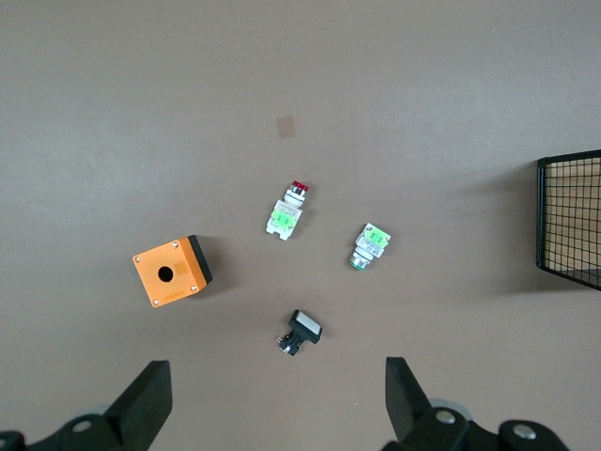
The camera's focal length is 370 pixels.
Give the depth of point x=84, y=308 relative to the camera. A rough figure will do.
Around 573mm.

What's the camera's distance to point x=111, y=195? A rough figure will do.
Around 548mm.

please estimate depth for point x=149, y=122
A rough figure will do.
Around 531mm.

